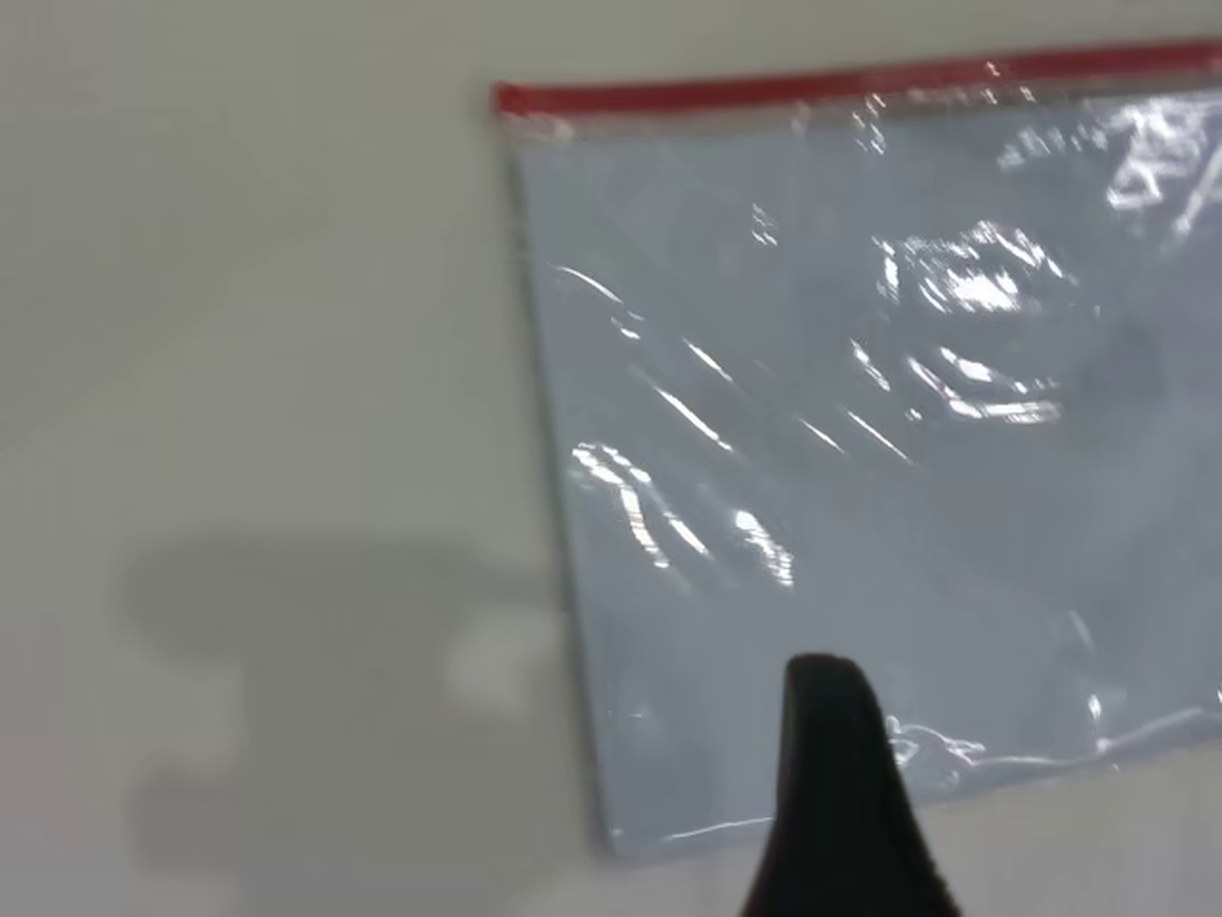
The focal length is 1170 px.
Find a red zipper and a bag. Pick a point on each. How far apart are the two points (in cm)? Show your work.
Red zipper: at (820, 86), depth ≈ 39.2 cm
Bag: at (862, 478), depth ≈ 37.4 cm
Gap in the image plane ≈ 13.1 cm
Depth gap = 39.2 − 37.4 = 1.8 cm
Straight-line distance = √(gap in the image plane² + depth gap²) = √(13.1² + 1.8²) = 13.2 cm
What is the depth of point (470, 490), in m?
0.347
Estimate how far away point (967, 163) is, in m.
0.404
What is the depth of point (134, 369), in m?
0.333
